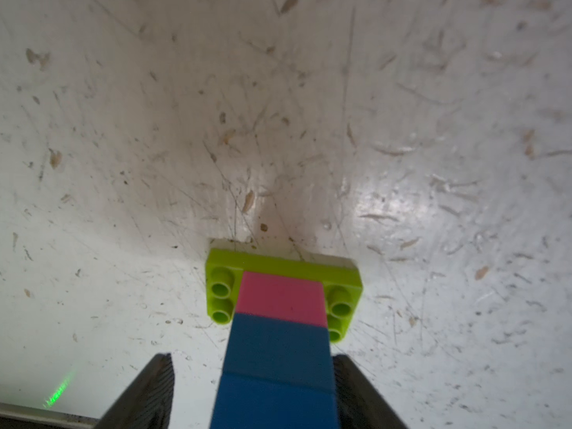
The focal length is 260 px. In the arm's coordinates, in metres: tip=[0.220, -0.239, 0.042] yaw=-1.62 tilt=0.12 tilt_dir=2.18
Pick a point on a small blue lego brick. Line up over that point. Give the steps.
Small blue lego brick: pixel (272, 418)
Where the gripper would land: (258, 295)
Offset right in the image ≈ 0.007 m
Offset up in the image ≈ 0.018 m (measured parallel to the ground, though from here the point appears below the landing spot)
Image right, in the arm's axes = (cos(yaw), sin(yaw)) = (cos(-1.62), sin(-1.62)) = (-0.049, -0.999)
Image up, in the arm's axes = (-sin(yaw), cos(yaw)) = (0.999, -0.049)
Move = offset right × image right + offset up × image up = 0.007 × (-0.049, -0.999) + 0.018 × (0.999, -0.049) = (0.018, -0.008) m
New position = tip + move = (0.220, -0.239) + (0.018, -0.008) = (0.238, -0.247) m
Length of the move = √(0.018² + (-0.008)²) = 0.01970 m
Lined up already (within 0.02 m)? 0.01970 < 0.02, so yes
